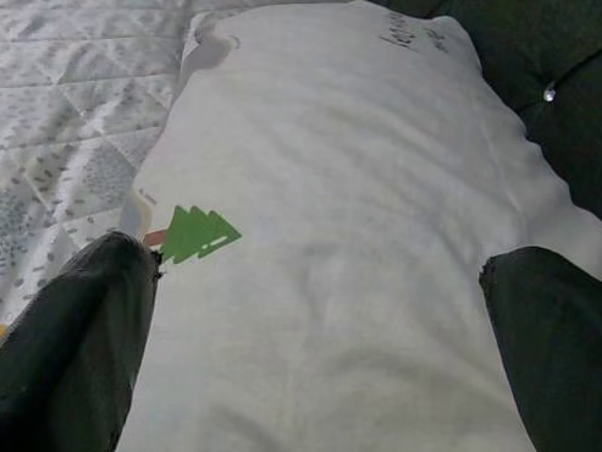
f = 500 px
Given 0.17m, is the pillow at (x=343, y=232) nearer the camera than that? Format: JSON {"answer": false}
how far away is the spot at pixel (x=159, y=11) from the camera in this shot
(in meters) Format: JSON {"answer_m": 0.761}
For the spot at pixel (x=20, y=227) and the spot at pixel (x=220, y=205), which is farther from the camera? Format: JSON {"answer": "spot at pixel (x=20, y=227)"}
